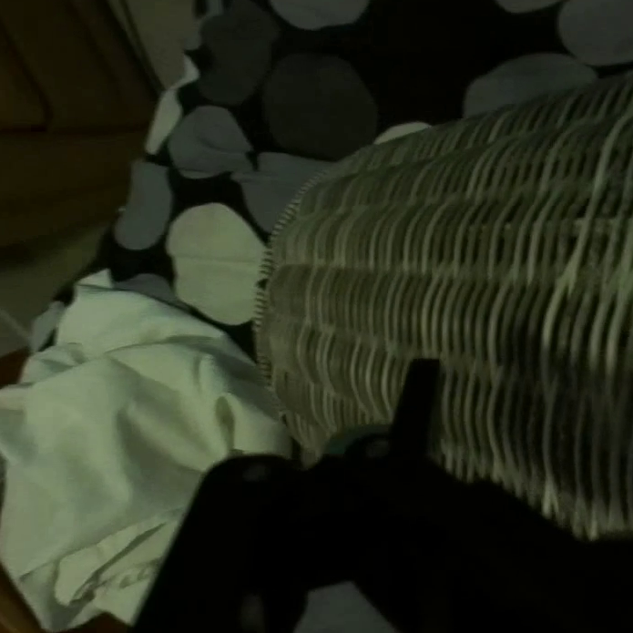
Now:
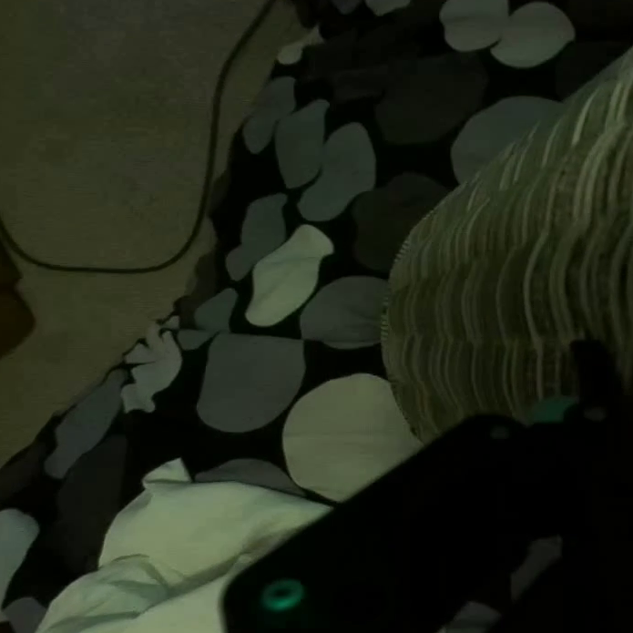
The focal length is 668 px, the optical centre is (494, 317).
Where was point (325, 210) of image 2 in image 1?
[197, 40]
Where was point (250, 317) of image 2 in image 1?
[147, 143]
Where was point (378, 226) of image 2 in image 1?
[222, 54]
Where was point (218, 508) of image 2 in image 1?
[119, 312]
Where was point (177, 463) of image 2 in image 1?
[105, 272]
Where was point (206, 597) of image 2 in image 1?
[65, 378]
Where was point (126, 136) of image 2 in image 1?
out of view
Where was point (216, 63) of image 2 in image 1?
out of view
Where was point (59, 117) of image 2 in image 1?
out of view
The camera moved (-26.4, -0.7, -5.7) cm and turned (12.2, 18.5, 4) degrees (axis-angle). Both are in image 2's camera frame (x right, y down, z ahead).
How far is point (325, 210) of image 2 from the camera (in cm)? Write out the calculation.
In image 1: (197, 40)
Lens distortion: small
Corrected for the turn = (197, 40) rotated by (-12.2, -18.5, -4) degrees = (-101, 185)
Shift in x = -101 - 325 = -426 px
Pixels from centre = -101 - 494 = -595 px
Depth = (focal length * move right - pixels from centre * move ahead) / shift = (668 * (-26.4) - (-595) * (-5.7)) / (-426) = (-17635.2 - 3391.5) / (-426) = -21026.7 / (-426) = 49.4 cm
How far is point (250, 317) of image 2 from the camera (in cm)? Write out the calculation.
In image 1: (147, 143)
Lens distortion: small
Corrected for the turn = (147, 143) rotated by (-12.2, -18.5, -4) degrees = (-187, 302)
Shift in x = -187 - 250 = -437 px
Pixels from centre = -187 - 494 = -681 px
Depth = (focal length * move right - pixels from centre * move ahead) / shift = (668 * (-26.4) - (-681) * (-5.7)) / (-437) = (-17635.2 - 3881.7) / (-437) = -21516.9 / (-437) = 49.2 cm
